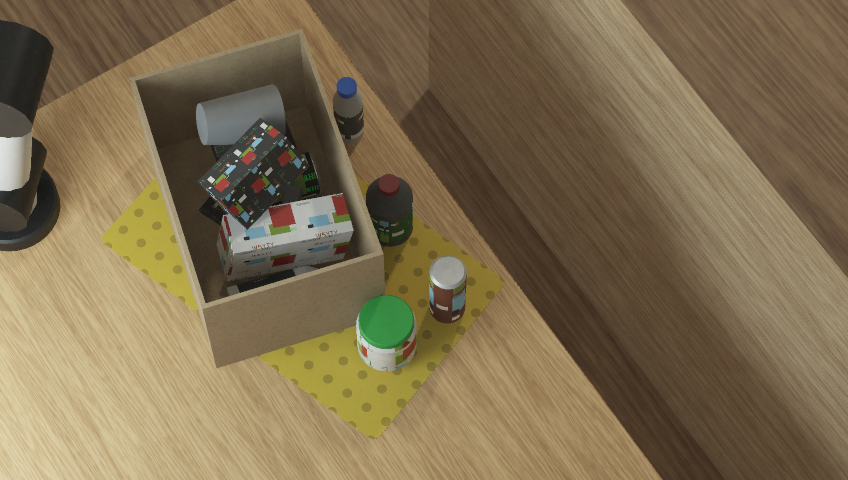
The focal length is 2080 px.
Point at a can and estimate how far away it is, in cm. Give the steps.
Position in the image: (447, 289)
Edge pixels: (429, 289), (465, 289)
Apparent span = 465 - 429 = 36 px
Real span: about 5.1 cm
Distance from the camera = focal length * real span / apparent span = 2080 * 5.1 / 36 = 294.7 cm
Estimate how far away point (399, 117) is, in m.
3.978
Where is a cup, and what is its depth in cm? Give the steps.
Position in the image: (239, 115)
Edge pixels: (197, 125), (283, 108)
Apparent span = sqrt((283 - 197)^2 + (125 - 108)^2) = 88 px
Real span: about 12.3 cm
Distance from the camera = focal length * real span / apparent span = 2080 * 12.3 / 88 = 290.7 cm
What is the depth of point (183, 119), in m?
3.129
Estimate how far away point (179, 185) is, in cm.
315.7
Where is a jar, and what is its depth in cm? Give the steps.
Position in the image: (386, 333)
Edge pixels: (386, 295), (386, 370)
Apparent span = 370 - 295 = 75 px
Real span: about 11.3 cm
Distance from the camera = focal length * real span / apparent span = 2080 * 11.3 / 75 = 313.4 cm
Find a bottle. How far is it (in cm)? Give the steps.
Position in the image: (390, 209)
Edge pixels: (368, 210), (412, 210)
Apparent span = 412 - 368 = 44 px
Real span: about 6.4 cm
Distance from the camera = focal length * real span / apparent span = 2080 * 6.4 / 44 = 302.5 cm
